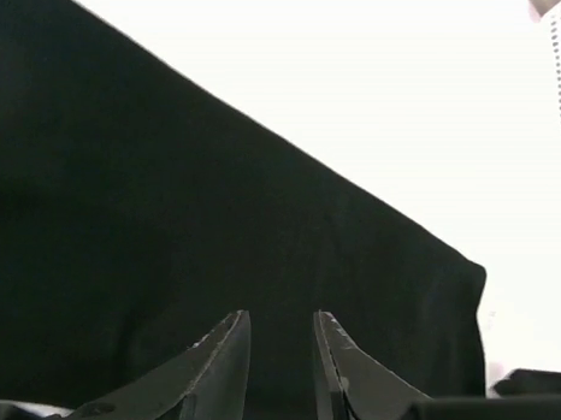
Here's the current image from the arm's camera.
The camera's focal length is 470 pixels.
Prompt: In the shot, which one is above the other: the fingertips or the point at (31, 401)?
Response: The fingertips.

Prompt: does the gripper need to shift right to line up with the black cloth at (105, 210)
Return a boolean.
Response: False

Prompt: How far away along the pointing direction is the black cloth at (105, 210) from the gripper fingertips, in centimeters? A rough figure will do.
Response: 6 cm.

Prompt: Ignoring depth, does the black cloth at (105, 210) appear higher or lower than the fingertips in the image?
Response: Higher.

